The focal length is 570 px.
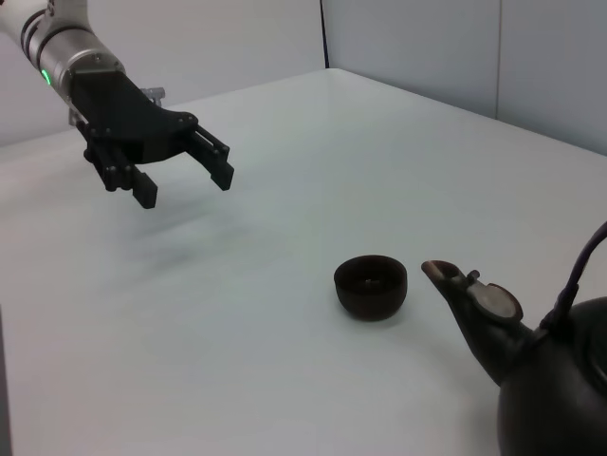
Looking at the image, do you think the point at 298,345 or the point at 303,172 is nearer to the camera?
the point at 298,345

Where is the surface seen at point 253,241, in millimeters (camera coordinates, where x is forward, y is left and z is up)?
(520, 51, -11)

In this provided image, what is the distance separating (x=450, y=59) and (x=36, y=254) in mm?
554

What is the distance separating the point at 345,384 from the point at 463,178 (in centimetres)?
30.9

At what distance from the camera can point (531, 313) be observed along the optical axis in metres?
0.397

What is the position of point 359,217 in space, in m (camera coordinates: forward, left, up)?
(0.542, -0.047, 0.011)

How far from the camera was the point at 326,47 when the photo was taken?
101.5cm

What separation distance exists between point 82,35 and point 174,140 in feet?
0.436

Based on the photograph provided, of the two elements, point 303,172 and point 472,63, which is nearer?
point 303,172

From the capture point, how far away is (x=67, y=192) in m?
0.662

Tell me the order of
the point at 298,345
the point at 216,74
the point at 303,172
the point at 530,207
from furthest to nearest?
1. the point at 216,74
2. the point at 303,172
3. the point at 530,207
4. the point at 298,345

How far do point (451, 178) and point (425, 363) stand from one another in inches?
10.88

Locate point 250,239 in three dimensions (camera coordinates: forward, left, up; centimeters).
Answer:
(52.4, 5.4, -1.0)

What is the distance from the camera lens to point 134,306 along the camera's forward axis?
451mm

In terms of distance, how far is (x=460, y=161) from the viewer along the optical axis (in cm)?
62.9

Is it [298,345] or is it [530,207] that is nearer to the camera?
[298,345]

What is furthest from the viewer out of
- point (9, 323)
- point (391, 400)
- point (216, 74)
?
point (216, 74)

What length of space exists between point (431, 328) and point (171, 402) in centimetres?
17.7

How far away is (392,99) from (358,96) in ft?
0.189

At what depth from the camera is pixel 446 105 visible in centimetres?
79.2

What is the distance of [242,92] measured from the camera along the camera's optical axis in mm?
953

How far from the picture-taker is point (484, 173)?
0.594 m

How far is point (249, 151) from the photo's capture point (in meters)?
0.716
